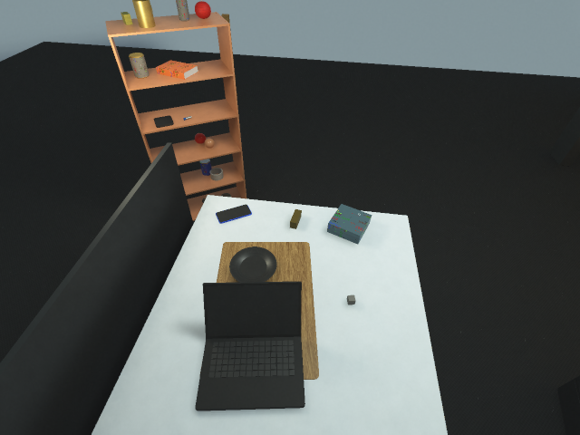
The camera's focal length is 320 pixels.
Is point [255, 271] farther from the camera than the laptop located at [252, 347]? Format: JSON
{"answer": true}
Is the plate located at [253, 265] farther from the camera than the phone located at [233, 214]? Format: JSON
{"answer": false}
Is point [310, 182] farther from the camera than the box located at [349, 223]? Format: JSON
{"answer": true}
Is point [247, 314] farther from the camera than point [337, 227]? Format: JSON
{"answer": false}
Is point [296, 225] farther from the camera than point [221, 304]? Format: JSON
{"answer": true}
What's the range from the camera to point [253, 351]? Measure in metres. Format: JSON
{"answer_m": 1.05}
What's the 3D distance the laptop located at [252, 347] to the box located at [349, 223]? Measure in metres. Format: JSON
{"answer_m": 0.66}
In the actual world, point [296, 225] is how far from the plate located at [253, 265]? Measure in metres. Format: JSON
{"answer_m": 0.28}
